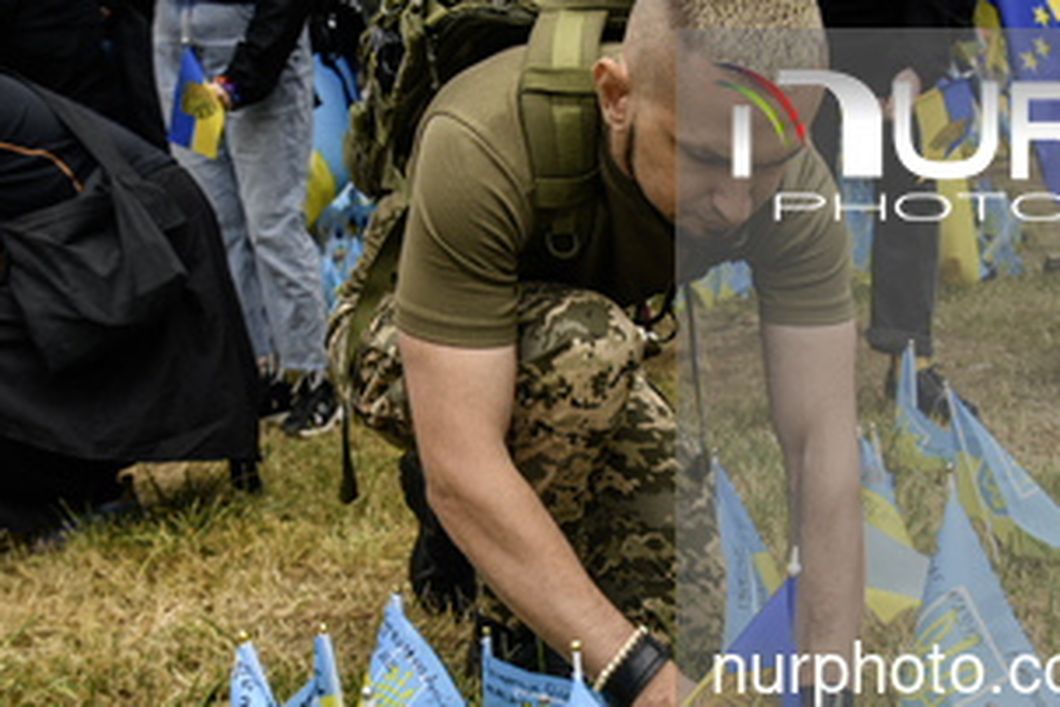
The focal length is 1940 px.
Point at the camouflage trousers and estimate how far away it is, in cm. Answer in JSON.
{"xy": [578, 449], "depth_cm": 238.6}
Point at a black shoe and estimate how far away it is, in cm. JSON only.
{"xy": [435, 551], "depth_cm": 275.6}
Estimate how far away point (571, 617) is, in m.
2.050
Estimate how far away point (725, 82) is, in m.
1.813
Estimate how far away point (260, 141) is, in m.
3.793
